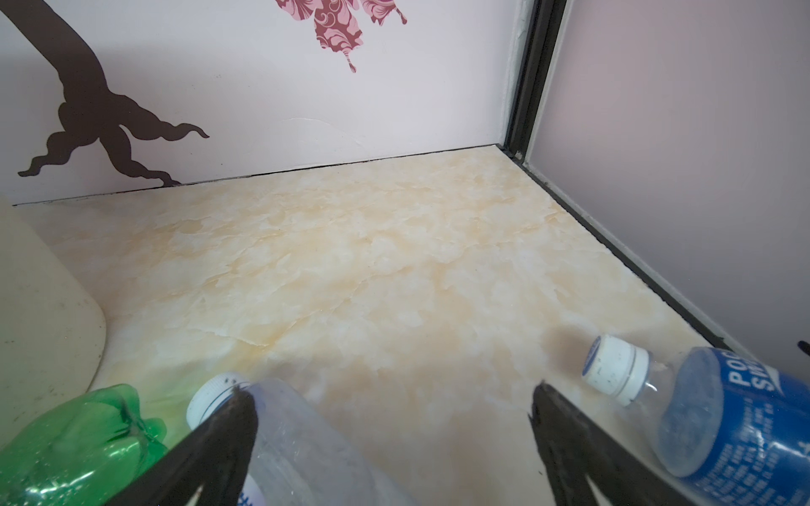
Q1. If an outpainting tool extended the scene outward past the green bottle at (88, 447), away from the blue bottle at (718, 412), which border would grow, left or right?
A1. left

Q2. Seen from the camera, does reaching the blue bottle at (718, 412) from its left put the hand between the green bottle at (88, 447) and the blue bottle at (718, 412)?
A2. yes

